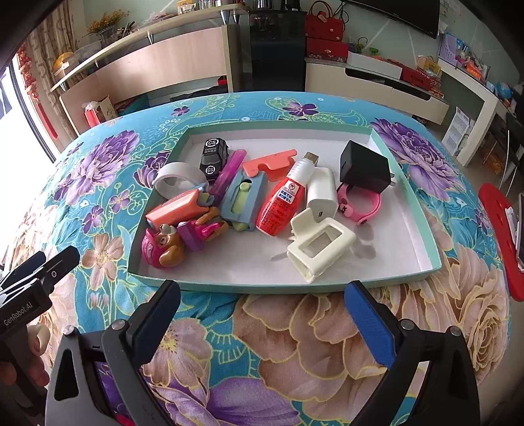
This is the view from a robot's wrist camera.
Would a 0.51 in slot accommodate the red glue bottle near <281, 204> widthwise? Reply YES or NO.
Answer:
NO
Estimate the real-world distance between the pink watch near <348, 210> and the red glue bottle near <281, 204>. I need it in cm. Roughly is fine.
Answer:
about 7 cm
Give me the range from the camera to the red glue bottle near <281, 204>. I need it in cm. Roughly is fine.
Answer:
about 17 cm
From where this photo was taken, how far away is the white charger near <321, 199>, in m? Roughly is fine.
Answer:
about 0.16 m
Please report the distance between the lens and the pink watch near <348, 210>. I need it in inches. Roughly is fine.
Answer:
about 7 in
